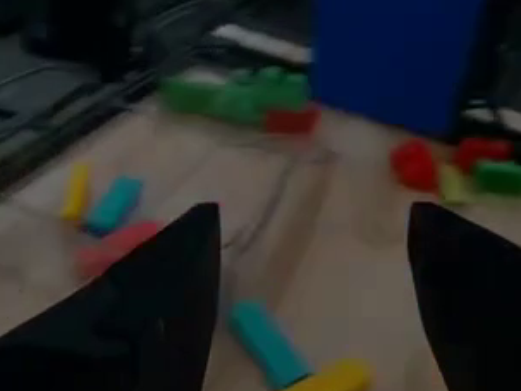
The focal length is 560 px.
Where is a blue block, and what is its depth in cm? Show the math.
Pixel: (253, 326)
Opposite edges: (239, 303), (293, 381)
Size in the image = √((293 − 239)² + (381 − 303)²) = 95 px
Physical size ≈ 7.1 cm
Depth = focal length × physical size / size in the image = 560 × 7.1 / 95 = 41.9 cm
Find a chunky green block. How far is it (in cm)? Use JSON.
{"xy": [501, 176], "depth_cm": 65.0}
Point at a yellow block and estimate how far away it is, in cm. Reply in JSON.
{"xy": [332, 388], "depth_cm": 37.5}
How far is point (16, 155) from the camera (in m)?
0.529
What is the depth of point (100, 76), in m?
2.491
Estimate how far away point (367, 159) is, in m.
0.675
